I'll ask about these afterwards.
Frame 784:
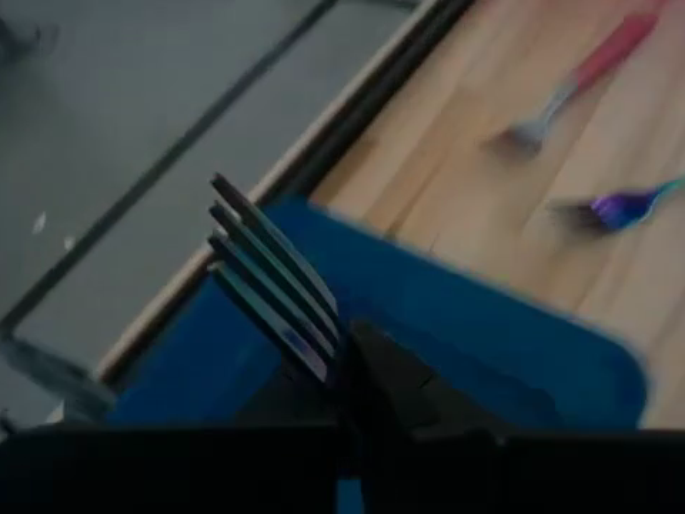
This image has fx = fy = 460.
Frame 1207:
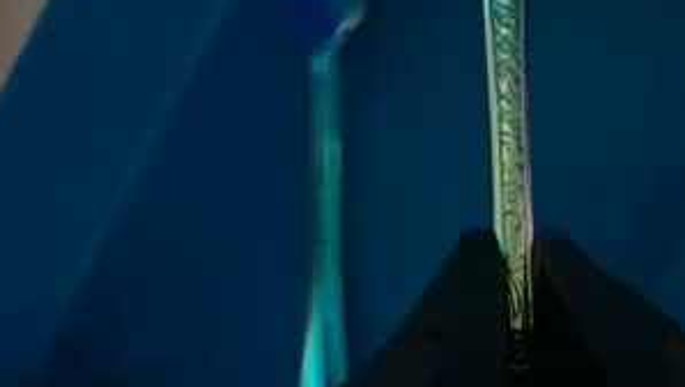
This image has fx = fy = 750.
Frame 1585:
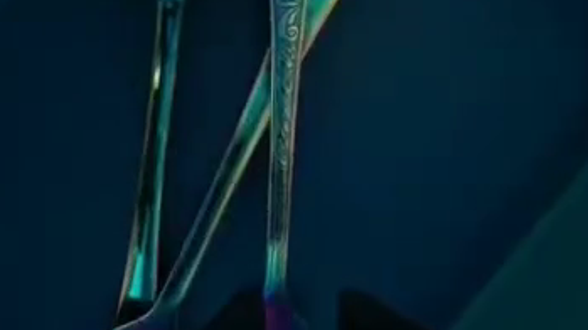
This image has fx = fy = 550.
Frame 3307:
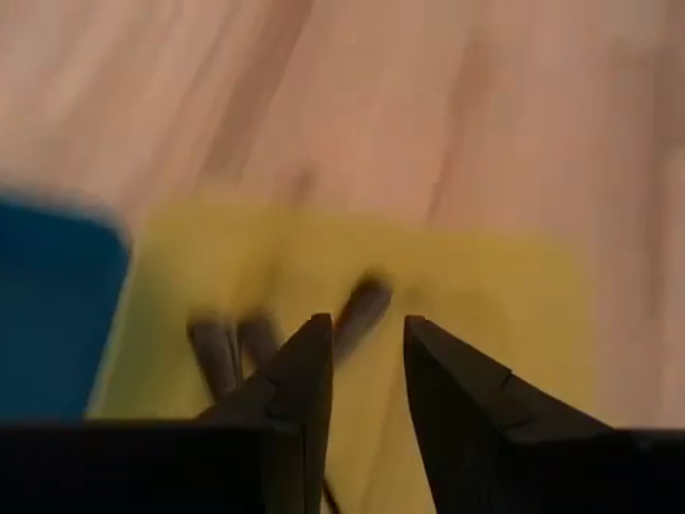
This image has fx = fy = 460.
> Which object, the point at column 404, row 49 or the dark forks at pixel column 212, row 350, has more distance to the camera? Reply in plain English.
Given the point at column 404, row 49 and the dark forks at pixel column 212, row 350, the farther one from the lens is the point at column 404, row 49.
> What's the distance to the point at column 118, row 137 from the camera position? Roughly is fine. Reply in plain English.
The camera is separated from the point at column 118, row 137 by 0.3 metres.
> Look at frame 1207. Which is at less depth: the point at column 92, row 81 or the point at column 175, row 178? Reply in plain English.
When the point at column 92, row 81 and the point at column 175, row 178 are compared by distance to the camera, the closer is the point at column 92, row 81.
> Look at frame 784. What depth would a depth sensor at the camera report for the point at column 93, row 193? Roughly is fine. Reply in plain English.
The point at column 93, row 193 sits 1.5 metres from the camera.
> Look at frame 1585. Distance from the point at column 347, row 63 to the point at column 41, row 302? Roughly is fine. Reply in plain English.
The real-world distance between the point at column 41, row 302 and the point at column 347, row 63 is approximately 0.1 metres.
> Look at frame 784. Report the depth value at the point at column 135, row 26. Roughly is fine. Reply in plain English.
Relative to the camera, the point at column 135, row 26 sits at a depth of 2.0 metres.
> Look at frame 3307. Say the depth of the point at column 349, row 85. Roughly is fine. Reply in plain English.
The range from the camera to the point at column 349, row 85 is 0.3 metres.
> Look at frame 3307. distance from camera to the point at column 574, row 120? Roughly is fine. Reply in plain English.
The depth at the point at column 574, row 120 is 0.3 metres.
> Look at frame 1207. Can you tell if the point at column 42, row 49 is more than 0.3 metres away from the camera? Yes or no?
no
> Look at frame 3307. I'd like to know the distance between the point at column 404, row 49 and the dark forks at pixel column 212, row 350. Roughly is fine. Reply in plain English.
The distance separating the point at column 404, row 49 and the dark forks at pixel column 212, row 350 is roughly 0.2 metres.
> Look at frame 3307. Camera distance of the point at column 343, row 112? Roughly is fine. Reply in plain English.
The point at column 343, row 112 has a depth from the camera of 0.3 metres.
